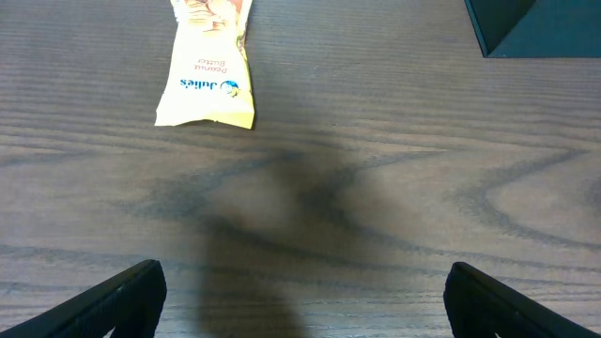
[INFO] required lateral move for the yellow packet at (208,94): left
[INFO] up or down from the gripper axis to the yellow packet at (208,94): up
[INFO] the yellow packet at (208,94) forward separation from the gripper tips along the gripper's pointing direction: 13.7 cm
